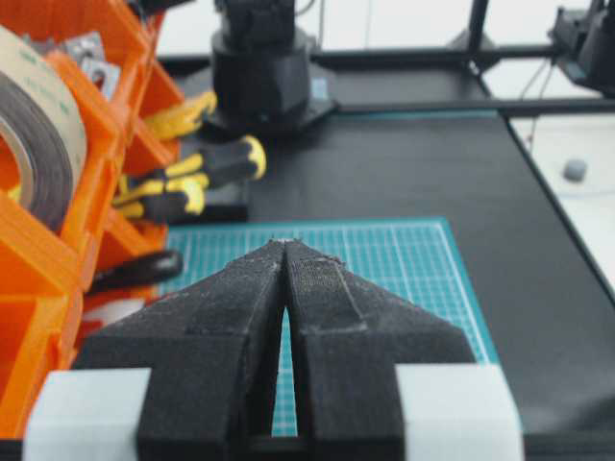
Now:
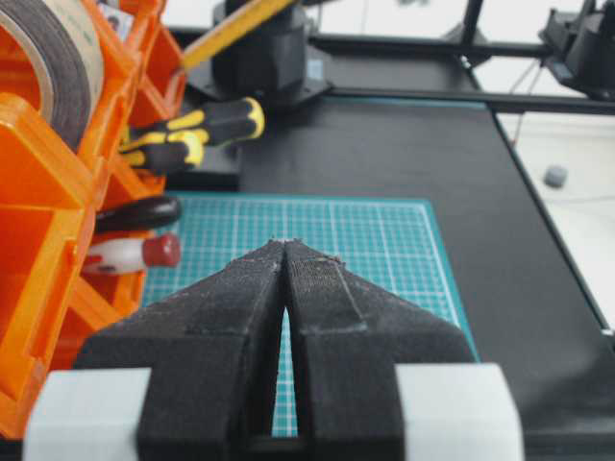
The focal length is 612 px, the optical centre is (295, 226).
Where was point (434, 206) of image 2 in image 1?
[451, 222]
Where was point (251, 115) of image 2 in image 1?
[251, 156]
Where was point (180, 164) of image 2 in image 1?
[180, 212]
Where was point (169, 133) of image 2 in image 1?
[167, 182]
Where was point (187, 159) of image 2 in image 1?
[187, 208]
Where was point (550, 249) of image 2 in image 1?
[574, 261]
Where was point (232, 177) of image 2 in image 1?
[239, 208]
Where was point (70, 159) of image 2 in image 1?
[51, 243]
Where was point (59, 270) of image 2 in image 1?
[43, 367]
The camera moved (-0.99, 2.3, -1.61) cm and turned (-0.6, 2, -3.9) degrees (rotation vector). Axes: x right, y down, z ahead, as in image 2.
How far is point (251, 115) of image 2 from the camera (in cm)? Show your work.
Same point in image 1: (251, 156)
Lens distortion: small
With the camera's turn undone = (251, 156) rotated by (0.6, -2, 3.9) degrees = (235, 146)
Shift in y = 146 - 115 = 31 px
Pixels from centre = 146 - 226 = -80 px
Depth = (focal length × move down - pixels from centre × move ahead) / shift = (612 × 2.3 - (-80) × (-1.61)) / 31 = (1407.6 - 128.8) / 31 = 1278.8 / 31 = 41.3 cm
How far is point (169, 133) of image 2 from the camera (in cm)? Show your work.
Same point in image 1: (167, 182)
Lens distortion: small
With the camera's turn undone = (167, 182) rotated by (0.6, -2, 3.9) degrees = (148, 166)
Shift in y = 166 - 133 = 33 px
Pixels from centre = 166 - 226 = -60 px
Depth = (focal length × move down - pixels from centre × move ahead) / shift = (612 × 2.3 - (-60) × (-1.61)) / 33 = (1407.6 - 96.6) / 33 = 1311 / 33 = 39.7 cm
